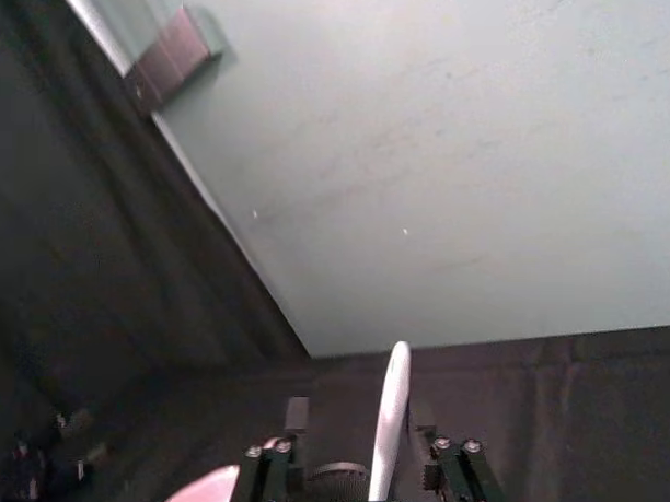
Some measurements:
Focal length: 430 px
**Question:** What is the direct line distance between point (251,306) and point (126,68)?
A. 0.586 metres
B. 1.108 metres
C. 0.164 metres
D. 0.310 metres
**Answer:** A

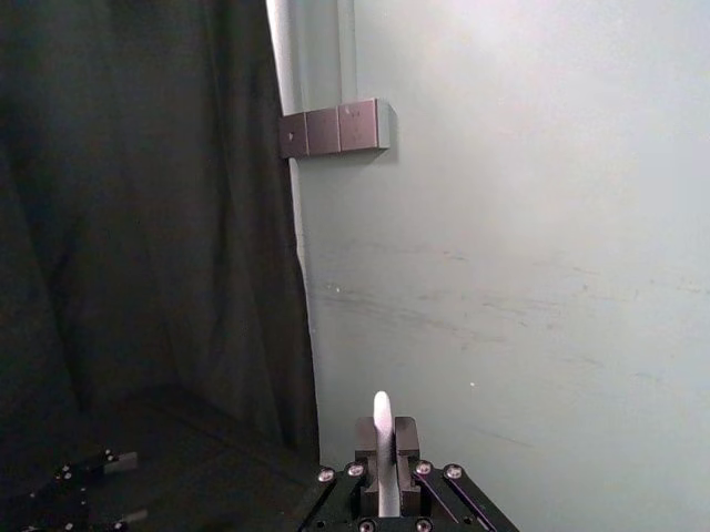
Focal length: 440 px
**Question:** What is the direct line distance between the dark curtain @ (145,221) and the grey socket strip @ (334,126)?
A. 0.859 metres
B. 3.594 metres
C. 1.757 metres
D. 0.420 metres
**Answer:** D

